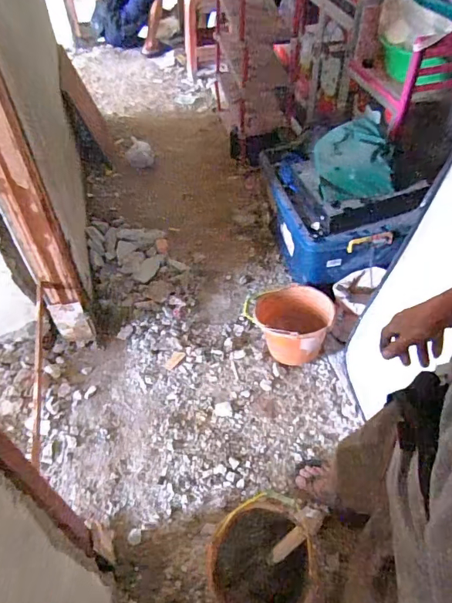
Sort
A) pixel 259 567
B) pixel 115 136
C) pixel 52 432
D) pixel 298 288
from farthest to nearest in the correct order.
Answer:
pixel 115 136 → pixel 298 288 → pixel 52 432 → pixel 259 567

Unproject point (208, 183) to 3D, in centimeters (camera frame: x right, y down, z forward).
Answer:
(-8.8, -60.3, 232.6)

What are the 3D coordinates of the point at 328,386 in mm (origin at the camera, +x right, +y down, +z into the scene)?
(374, 312, 1673)

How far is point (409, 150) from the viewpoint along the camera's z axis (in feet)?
4.761

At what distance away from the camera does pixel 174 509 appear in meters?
1.367

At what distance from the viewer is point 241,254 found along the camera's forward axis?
210.7cm

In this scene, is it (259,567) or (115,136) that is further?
(115,136)

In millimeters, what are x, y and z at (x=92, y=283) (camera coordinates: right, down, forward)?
(-550, -75, 1878)

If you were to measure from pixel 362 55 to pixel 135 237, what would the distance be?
1200mm

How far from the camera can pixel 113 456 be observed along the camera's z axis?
1503 millimetres

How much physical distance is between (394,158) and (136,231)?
1.174 meters

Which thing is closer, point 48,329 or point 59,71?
point 48,329

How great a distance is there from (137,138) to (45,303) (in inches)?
48.45

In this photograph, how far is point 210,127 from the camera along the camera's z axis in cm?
258.1

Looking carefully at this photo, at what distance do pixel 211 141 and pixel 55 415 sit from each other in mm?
1659

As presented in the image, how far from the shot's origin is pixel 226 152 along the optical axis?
2.445 metres

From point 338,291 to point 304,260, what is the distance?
17.2cm

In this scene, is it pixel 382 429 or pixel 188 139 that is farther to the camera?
pixel 188 139

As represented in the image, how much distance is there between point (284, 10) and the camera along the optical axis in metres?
1.905

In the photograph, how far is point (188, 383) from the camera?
1.721 m

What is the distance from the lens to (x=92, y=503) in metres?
1.401

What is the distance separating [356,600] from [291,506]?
0.855ft

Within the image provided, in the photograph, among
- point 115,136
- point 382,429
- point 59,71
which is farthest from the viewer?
point 115,136
